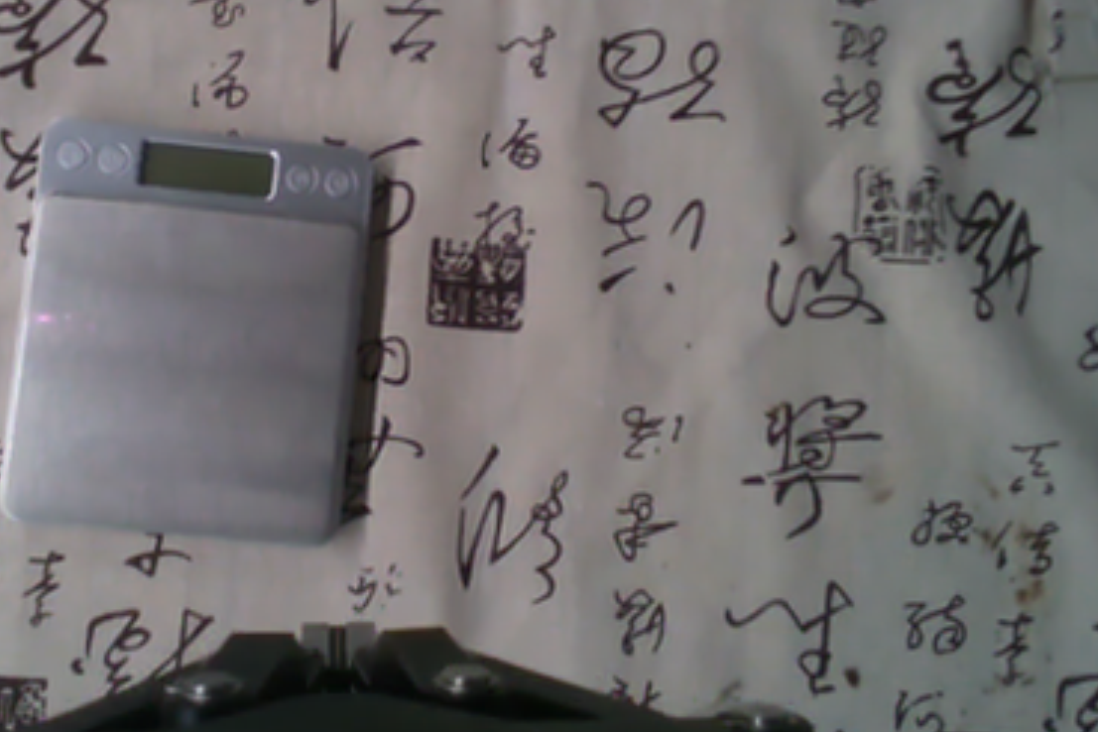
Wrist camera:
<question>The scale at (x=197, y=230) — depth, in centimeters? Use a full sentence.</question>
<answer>From where the picture was taken, the scale at (x=197, y=230) is about 41.9 cm away.</answer>
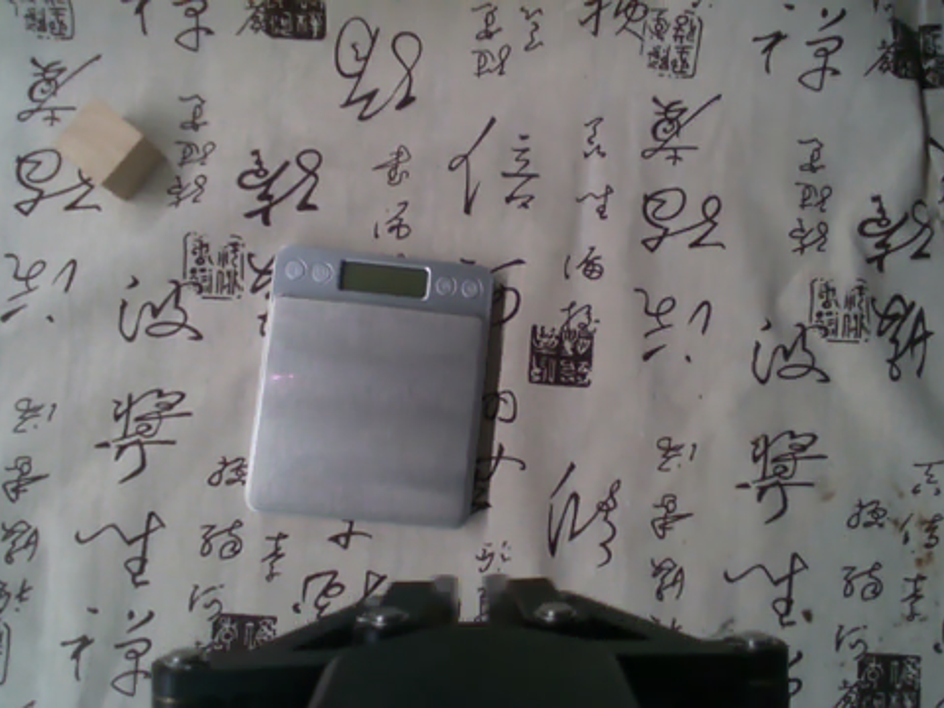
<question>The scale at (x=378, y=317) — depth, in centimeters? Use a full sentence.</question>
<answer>From where the picture was taken, the scale at (x=378, y=317) is about 42.0 cm away.</answer>
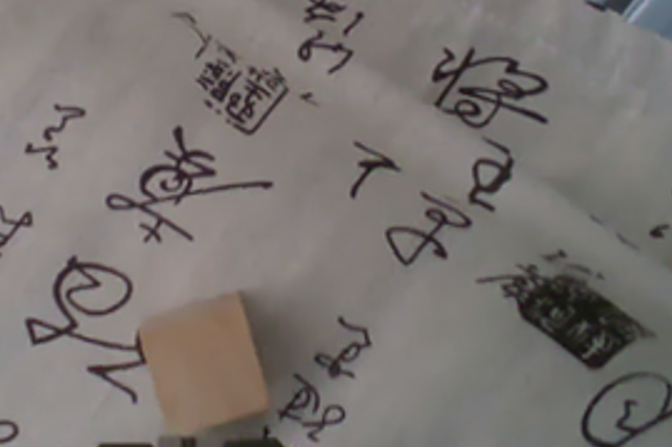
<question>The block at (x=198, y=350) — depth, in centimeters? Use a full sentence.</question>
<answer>From where the picture was taken, the block at (x=198, y=350) is about 31.1 cm away.</answer>
